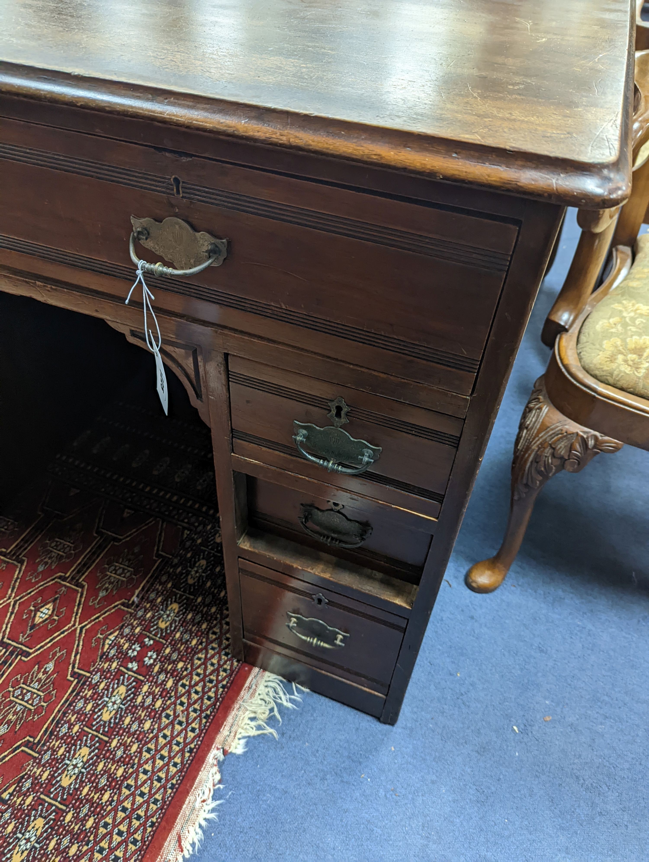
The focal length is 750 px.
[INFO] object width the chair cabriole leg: 10.0cm.
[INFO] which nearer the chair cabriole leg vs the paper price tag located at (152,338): The paper price tag.
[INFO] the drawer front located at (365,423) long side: 23.8cm.
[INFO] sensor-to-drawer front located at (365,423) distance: 76.2cm.
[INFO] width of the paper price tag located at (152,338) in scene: 1.7cm.
